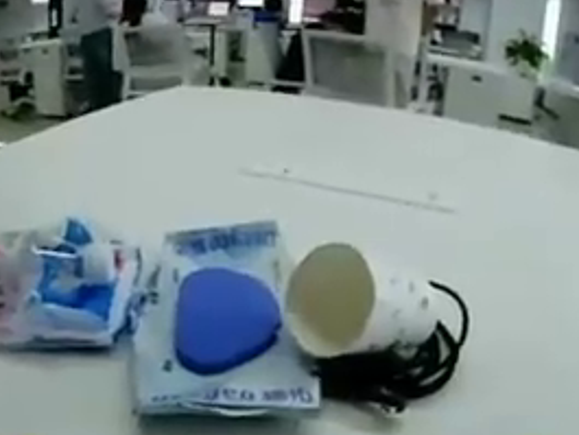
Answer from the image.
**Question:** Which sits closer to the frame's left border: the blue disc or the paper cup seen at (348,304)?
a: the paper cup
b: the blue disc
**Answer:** b

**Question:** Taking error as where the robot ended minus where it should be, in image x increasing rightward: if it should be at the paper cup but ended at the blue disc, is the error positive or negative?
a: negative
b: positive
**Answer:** a

